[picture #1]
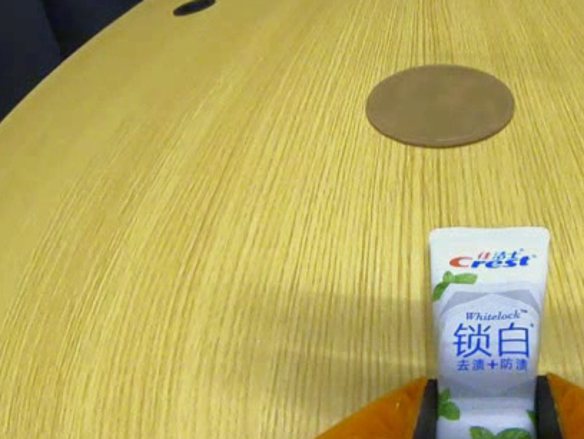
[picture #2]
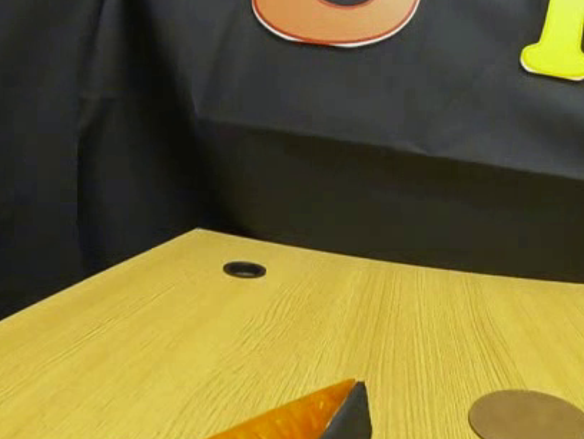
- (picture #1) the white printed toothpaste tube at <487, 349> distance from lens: 11.9 cm
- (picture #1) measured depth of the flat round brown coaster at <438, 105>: 26.9 cm
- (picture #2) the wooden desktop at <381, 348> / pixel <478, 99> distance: 41.2 cm
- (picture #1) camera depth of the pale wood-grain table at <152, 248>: 24.5 cm
